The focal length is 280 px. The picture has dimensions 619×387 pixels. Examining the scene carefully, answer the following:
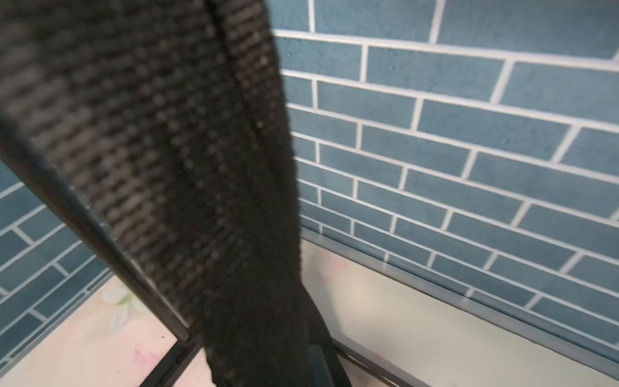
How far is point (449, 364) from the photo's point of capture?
0.344 meters

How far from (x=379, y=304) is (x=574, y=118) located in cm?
28.5

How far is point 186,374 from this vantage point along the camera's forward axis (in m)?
0.340

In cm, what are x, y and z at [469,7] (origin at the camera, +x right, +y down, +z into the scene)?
(12.6, -13.8, 23.0)

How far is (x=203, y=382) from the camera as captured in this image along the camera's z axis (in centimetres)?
33.3

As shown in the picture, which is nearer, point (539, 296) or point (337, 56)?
point (337, 56)

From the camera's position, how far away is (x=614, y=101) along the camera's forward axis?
0.221m

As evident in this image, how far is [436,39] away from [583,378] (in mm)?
397

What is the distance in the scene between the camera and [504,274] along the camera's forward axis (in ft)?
1.183

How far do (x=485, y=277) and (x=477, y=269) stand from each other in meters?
0.015

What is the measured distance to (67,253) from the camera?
42.7cm

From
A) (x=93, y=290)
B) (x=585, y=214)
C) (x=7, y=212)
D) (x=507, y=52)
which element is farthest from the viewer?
(x=93, y=290)

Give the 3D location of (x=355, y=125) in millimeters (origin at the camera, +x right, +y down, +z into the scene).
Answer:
(56, -76, 344)

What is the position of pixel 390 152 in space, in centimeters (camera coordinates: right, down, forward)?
(9.8, -4.6, 34.1)

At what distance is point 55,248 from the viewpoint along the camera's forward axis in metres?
0.409

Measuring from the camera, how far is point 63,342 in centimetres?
37.1

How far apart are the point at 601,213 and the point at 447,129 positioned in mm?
153

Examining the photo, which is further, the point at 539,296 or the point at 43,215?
the point at 43,215

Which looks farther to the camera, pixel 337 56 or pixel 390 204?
pixel 390 204

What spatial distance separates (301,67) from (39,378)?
0.501 meters

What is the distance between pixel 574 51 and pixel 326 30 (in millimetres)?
203

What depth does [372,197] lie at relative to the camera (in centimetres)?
39.7

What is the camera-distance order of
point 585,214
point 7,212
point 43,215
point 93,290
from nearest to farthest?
point 585,214 < point 7,212 < point 43,215 < point 93,290
